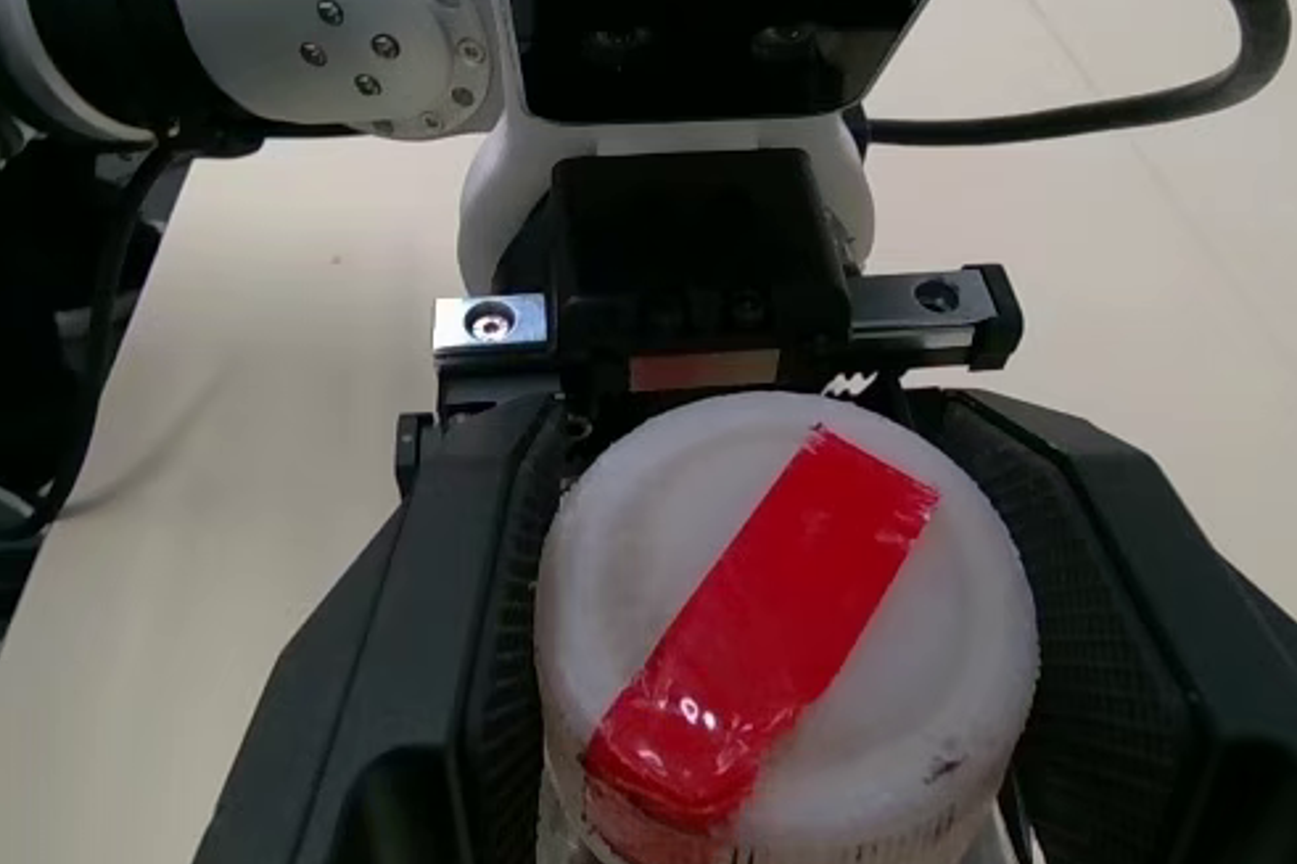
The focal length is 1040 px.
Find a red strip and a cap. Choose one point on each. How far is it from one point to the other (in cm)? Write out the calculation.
Red strip: pixel (762, 630), depth ≈ 7.0 cm
Cap: pixel (785, 685), depth ≈ 6.8 cm
Difference across the image ≈ 0.3 cm
Depth difference = 7.0 - 6.8 = 0.2 cm
Total distance = √(difference across the image² + depth difference²) = √(0.3² + 0.2²) = 0.4 cm
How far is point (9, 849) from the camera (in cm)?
23.6
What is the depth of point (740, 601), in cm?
7.2
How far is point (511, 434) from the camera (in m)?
0.086
